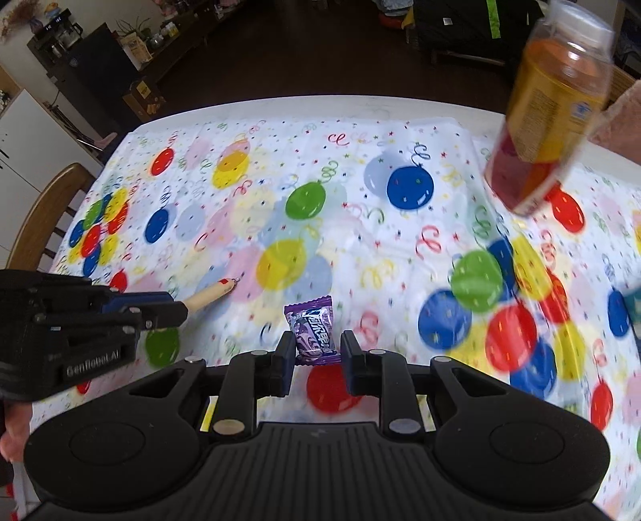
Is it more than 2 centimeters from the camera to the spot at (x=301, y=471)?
yep
